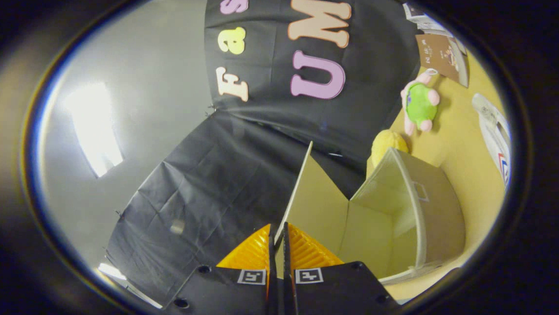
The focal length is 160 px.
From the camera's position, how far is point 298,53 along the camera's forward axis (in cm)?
72.4

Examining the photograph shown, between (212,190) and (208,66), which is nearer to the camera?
(212,190)

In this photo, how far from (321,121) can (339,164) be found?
0.344 meters

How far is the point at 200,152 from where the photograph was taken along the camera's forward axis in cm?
105.2

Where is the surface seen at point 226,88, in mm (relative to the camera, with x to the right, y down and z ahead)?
(-433, -653, 1159)

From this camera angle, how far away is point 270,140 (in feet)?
3.638

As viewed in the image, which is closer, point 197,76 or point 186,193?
point 186,193

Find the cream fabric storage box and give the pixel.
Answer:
(433,215)

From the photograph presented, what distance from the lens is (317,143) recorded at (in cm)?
110.4

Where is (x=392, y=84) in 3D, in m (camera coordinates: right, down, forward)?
(0.591, -0.447, 0.603)

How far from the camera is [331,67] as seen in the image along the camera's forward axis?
715mm

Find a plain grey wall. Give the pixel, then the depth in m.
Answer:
[159,78], 0.918 m

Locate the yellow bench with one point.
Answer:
(458,141)

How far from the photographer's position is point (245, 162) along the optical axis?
3.226 ft

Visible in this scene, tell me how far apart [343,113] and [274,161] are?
0.546 metres

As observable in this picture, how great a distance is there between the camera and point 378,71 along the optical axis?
0.594 m

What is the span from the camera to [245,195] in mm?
829

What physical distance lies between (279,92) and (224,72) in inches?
20.23

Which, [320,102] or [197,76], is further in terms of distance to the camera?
[197,76]

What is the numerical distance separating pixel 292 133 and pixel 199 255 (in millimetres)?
1076
